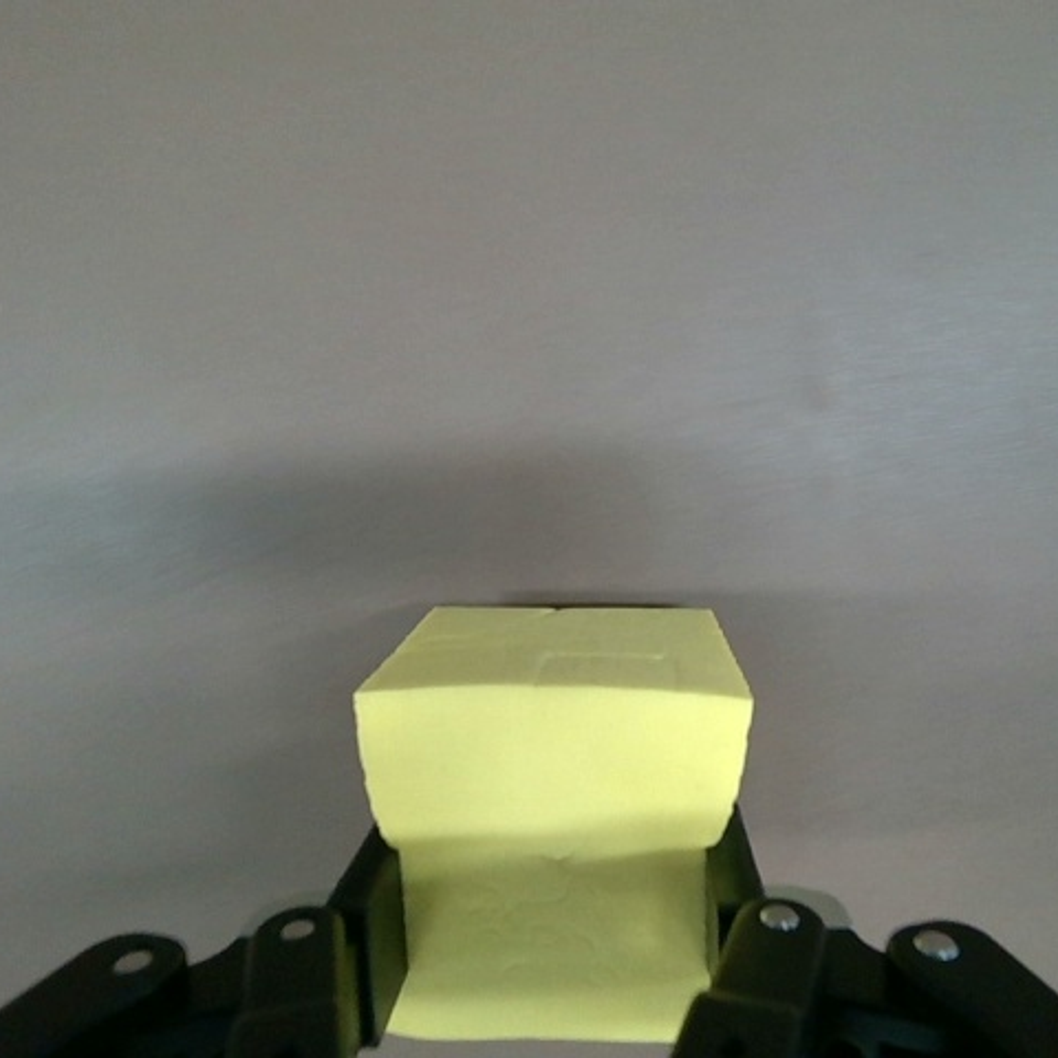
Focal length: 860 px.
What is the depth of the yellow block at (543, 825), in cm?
13.3
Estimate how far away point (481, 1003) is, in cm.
13.4
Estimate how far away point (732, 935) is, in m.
0.112
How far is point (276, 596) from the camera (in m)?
0.210
